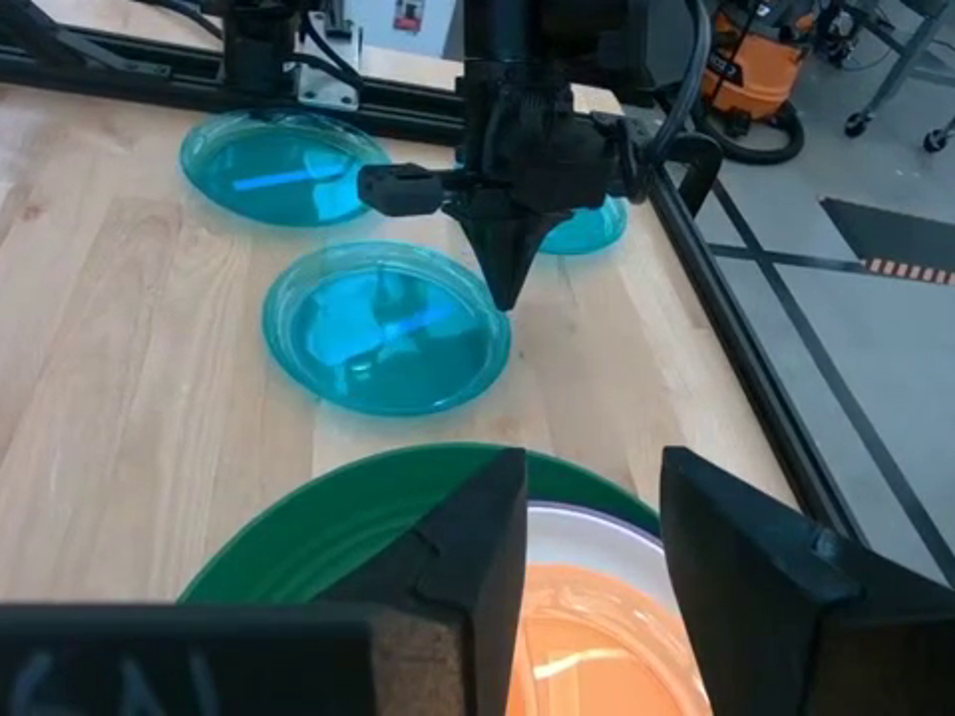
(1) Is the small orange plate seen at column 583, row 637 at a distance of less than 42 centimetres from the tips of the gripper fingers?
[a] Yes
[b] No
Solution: [a] Yes
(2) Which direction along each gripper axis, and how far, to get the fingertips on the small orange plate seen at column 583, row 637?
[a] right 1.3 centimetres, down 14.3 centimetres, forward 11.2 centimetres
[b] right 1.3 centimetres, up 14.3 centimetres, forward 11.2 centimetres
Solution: [a] right 1.3 centimetres, down 14.3 centimetres, forward 11.2 centimetres
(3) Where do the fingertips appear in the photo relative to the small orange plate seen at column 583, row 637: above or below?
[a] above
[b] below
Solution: [a] above
